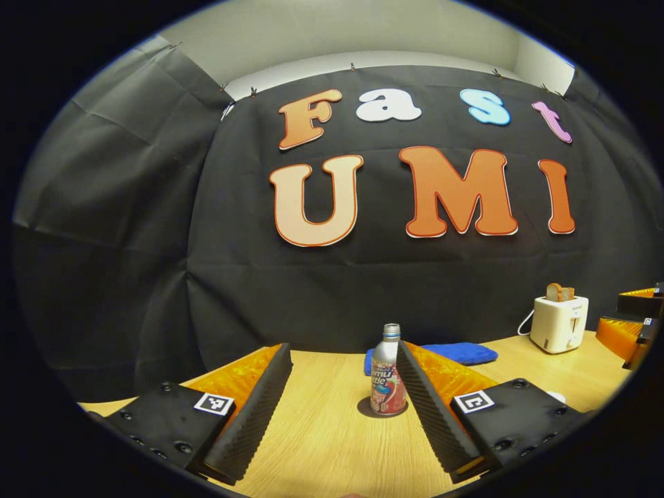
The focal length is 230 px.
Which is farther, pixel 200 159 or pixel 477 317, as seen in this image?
pixel 200 159

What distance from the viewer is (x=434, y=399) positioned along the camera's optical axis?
6.7cm

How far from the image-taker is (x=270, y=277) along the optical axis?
2.092ft

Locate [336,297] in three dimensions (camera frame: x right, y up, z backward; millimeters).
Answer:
(12, -154, -603)

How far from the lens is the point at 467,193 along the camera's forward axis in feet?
1.745

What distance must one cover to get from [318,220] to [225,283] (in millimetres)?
373

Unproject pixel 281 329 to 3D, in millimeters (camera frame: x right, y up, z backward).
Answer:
(-157, -280, -627)

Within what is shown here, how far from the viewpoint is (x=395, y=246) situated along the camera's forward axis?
581 mm

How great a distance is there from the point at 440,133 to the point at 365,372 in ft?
2.727

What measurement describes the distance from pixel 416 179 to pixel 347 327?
0.523 meters

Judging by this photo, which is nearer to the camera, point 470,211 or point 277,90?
point 470,211

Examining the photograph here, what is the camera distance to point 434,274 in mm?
559

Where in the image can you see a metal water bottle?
(387,377)

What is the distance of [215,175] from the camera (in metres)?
0.723

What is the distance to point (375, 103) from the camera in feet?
2.085

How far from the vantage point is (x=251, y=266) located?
65.0 cm

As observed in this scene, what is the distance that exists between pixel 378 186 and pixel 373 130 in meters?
0.242

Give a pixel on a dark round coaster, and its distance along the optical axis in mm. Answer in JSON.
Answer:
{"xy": [366, 408], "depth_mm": 301}
